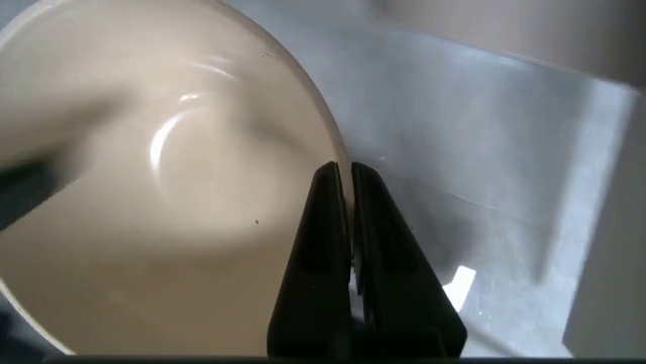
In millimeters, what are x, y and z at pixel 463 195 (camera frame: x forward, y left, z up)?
(653, -284, -29)

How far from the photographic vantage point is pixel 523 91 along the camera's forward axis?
0.609 meters

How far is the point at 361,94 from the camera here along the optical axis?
66.5 centimetres

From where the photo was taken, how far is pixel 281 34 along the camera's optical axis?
0.675 meters

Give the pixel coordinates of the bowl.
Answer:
(173,202)

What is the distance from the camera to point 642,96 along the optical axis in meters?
0.458

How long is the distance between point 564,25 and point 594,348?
465 mm

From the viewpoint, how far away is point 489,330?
0.673 m

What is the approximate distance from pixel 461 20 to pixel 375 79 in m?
0.191

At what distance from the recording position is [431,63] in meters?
0.633

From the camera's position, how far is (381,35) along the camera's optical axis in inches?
25.29

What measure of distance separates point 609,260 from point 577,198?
17.9 cm

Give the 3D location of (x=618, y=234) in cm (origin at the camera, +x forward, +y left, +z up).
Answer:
(45.5, -41.5, -7.4)

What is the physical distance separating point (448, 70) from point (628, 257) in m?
0.404

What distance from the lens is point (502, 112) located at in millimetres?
620
